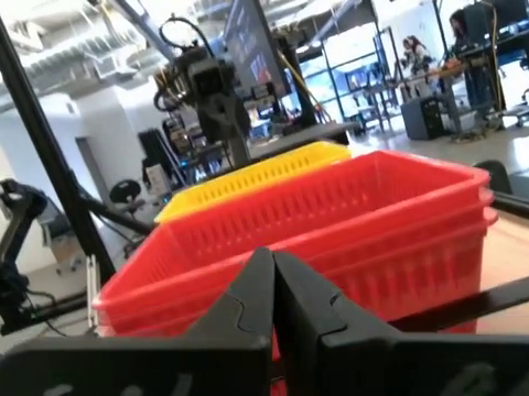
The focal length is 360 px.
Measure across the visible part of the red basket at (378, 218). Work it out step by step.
True size ~ 14.7 cm
Opposite edges: (135, 253), (486, 228)
Size in the image = sqrt((486 - 135)**2 + (253 - 228)**2) = 352 px
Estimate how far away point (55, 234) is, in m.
3.83
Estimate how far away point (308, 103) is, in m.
1.44
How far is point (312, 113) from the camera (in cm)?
144.3
